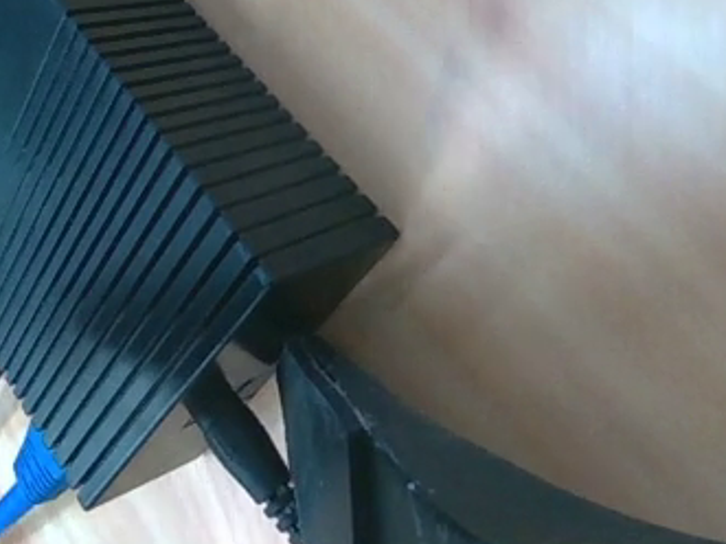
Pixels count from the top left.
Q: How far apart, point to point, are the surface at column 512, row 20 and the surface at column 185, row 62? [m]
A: 0.046
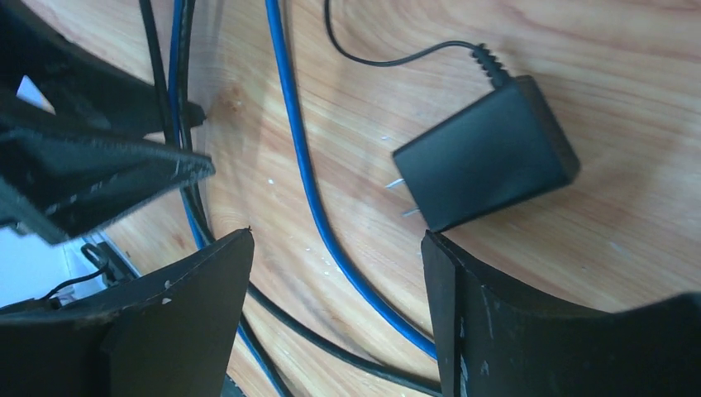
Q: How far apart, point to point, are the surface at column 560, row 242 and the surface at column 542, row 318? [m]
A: 0.085
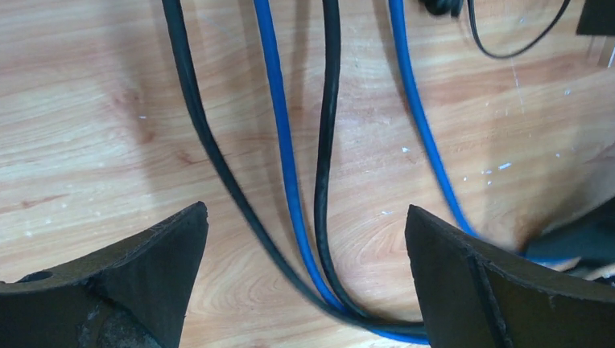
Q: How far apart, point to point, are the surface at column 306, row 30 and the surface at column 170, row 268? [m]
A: 0.115
